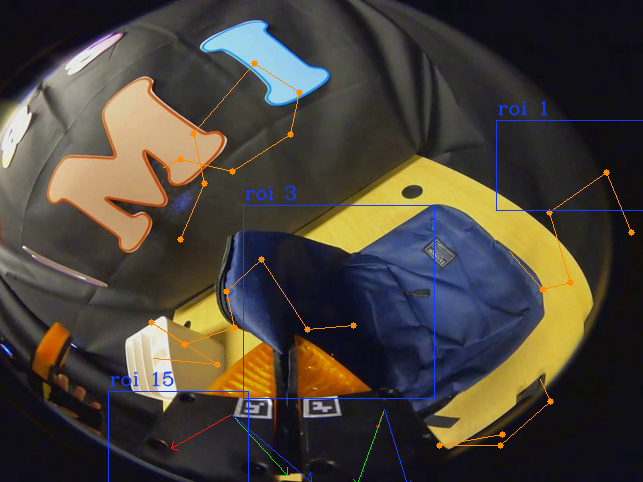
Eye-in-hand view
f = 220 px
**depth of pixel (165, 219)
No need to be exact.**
It's about 37 cm away.

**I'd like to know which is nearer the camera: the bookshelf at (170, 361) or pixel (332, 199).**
It's the bookshelf at (170, 361).

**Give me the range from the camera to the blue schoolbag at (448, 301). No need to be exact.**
Roughly 23 cm.

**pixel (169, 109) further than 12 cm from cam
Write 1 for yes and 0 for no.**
1

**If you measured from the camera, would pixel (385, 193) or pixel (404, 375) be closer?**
The nearer one is pixel (404, 375).

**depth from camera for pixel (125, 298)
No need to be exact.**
41 cm from the camera.

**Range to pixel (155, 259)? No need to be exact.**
About 40 cm.

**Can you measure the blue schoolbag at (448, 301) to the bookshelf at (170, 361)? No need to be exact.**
It comes to 44 cm.

